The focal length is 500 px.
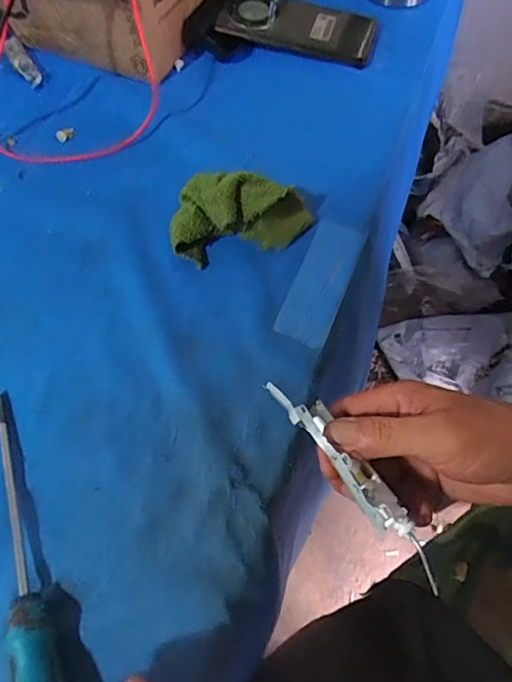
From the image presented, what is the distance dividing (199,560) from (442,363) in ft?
2.674

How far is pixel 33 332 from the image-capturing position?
402mm

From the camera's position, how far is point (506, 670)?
1.015ft

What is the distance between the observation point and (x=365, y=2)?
55.4 cm

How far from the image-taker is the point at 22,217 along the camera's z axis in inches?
18.24

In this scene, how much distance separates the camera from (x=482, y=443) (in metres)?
0.273

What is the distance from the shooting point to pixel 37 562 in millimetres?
318

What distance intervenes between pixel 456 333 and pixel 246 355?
0.778 m

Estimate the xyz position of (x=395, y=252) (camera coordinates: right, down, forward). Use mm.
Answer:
(277, -175, 998)

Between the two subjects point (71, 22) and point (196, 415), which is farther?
point (71, 22)

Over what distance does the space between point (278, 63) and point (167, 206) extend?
20.3 centimetres

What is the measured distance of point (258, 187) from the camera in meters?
0.386

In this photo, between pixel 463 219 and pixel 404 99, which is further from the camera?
pixel 463 219

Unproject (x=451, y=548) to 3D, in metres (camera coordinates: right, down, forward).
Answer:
(0.146, 0.156, 0.375)

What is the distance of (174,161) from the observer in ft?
1.545

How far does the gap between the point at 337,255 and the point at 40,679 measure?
0.343 meters

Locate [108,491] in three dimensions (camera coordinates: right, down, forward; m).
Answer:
(-0.099, 0.101, 0.336)

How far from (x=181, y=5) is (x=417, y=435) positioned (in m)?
0.476

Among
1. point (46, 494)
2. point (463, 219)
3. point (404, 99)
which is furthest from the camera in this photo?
point (463, 219)

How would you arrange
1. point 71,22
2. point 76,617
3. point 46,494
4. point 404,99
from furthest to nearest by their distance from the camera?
point 404,99 > point 71,22 > point 46,494 > point 76,617

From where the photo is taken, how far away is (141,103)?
50.7cm

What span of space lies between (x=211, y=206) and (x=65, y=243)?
0.149 metres

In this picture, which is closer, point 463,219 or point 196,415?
point 196,415
